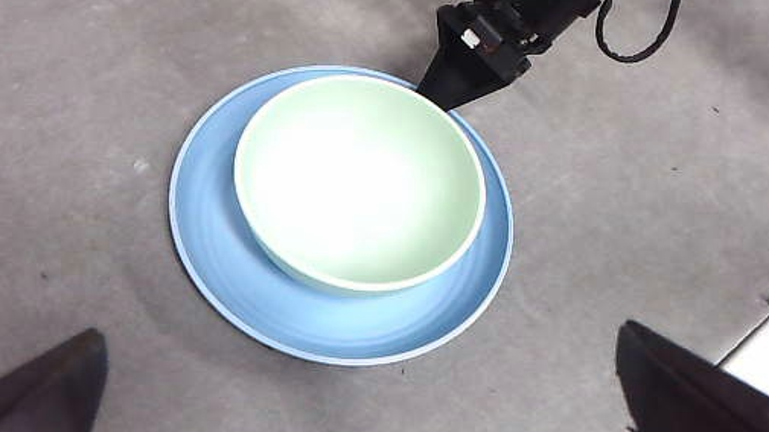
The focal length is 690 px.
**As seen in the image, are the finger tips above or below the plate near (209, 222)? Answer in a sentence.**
In the image, the finger tips are below the plate near (209, 222).

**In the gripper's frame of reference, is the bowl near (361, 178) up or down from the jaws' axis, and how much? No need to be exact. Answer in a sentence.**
The up/down move of the end effector in its own frame that lines it up with the bowl near (361, 178) is 8 centimeters down.

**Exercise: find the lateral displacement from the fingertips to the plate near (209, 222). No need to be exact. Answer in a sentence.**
To be in line with the plate near (209, 222), the fingertips should slide 9 centimeters left.

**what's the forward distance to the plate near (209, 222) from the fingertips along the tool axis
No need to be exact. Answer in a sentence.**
Along the gripper's pointing direction, the plate near (209, 222) lies ahead of the fingertips by 25 centimeters.

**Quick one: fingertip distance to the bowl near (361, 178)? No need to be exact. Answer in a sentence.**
The bowl near (361, 178) lies roughly 30 centimeters from the fingertips.

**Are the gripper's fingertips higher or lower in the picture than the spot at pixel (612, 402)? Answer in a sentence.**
In the picture, the gripper's fingertips appear higher than the spot at pixel (612, 402).

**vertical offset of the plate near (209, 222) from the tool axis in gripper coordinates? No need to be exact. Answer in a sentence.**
For the arm to point straight at the plate near (209, 222), its up/down shift in the end effector's frame is 9 centimeters down.

